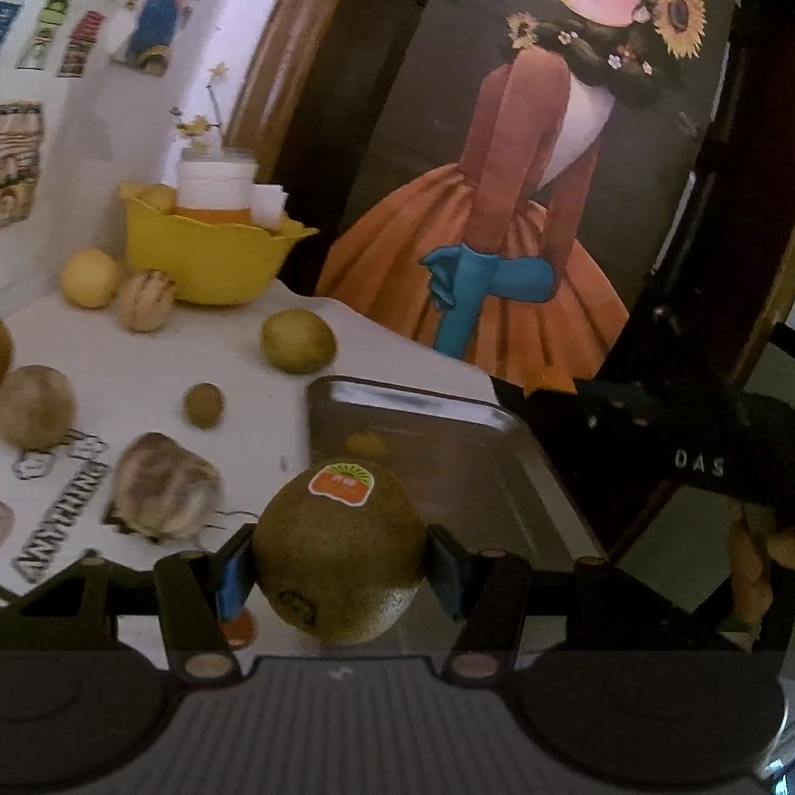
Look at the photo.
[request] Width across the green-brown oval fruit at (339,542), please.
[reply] 5.3 centimetres
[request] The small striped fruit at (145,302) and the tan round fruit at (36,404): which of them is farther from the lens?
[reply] The small striped fruit
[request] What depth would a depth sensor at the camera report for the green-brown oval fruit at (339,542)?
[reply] 12.4 centimetres
